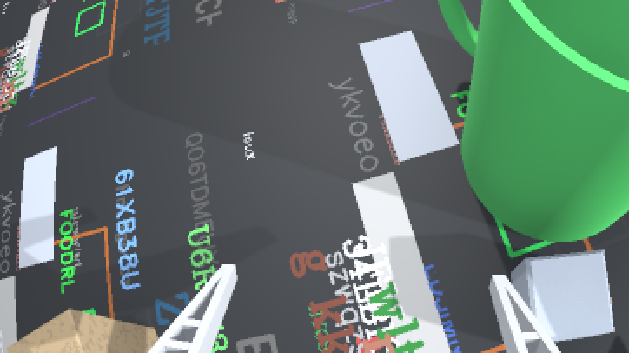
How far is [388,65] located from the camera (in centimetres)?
22.8

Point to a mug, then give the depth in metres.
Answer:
(619, 16), 0.150 metres

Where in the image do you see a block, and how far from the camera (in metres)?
[567, 293], 0.140 metres

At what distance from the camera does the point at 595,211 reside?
138 mm

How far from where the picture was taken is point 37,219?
237 millimetres

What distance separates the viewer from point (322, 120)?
222mm

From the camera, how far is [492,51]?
0.117 m

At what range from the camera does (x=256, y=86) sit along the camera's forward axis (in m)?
0.239

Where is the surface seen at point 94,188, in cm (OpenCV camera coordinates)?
(-12.1, 0.8, 23.6)

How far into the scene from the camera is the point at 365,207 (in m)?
0.201

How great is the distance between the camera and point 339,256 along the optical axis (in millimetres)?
195
